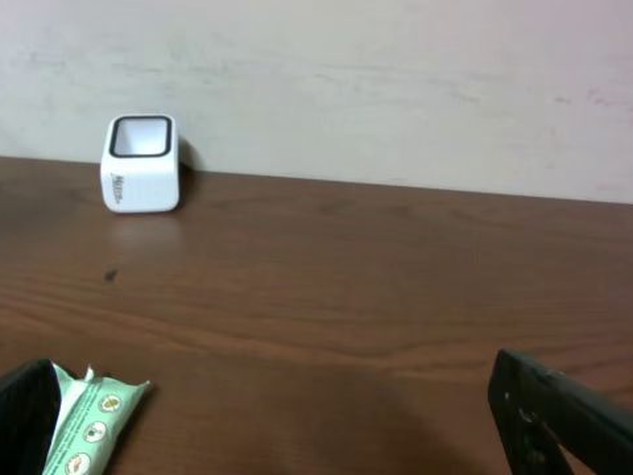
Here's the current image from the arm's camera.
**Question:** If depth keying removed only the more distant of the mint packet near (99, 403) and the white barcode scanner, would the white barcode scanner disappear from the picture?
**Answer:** yes

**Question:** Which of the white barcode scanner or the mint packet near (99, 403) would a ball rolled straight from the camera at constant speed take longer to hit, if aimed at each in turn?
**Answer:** the white barcode scanner

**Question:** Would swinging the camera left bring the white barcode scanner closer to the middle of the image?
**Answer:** yes

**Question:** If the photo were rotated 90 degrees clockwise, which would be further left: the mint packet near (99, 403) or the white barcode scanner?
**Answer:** the mint packet

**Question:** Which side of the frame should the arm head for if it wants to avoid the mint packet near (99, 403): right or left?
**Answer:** right

